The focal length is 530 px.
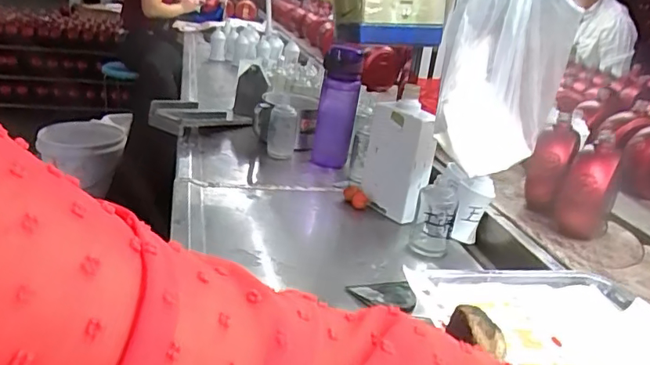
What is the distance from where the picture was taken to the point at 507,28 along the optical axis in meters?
0.557

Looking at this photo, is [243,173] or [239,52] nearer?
[243,173]

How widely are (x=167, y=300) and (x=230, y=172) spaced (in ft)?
2.706

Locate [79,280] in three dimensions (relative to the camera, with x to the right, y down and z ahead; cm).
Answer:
(-6.8, 2.7, 14.6)

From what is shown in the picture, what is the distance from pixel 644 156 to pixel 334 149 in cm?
57.1

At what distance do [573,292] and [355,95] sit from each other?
1.805 ft

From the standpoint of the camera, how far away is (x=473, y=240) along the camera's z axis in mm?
807

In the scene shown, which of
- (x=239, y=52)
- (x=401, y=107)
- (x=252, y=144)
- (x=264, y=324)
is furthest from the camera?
(x=239, y=52)

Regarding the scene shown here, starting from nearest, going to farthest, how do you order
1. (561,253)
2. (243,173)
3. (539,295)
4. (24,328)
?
(24,328) < (539,295) < (561,253) < (243,173)

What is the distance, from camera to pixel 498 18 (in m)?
0.604

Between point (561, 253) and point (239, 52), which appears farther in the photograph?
point (239, 52)

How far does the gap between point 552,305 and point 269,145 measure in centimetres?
63.0

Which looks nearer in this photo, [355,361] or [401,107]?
[355,361]

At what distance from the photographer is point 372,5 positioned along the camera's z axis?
0.775 meters

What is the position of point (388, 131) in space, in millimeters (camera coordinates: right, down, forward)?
(98, -78, 807)

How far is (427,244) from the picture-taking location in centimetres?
76.0

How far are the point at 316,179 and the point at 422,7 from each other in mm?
367

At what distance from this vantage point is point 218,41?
6.633 ft

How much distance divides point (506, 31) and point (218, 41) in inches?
64.08

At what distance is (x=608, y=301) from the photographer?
1.901 ft

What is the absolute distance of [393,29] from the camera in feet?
2.457

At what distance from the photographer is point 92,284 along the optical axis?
14.8 cm

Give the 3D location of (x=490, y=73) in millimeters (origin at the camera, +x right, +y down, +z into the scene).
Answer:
(189, -125, 600)
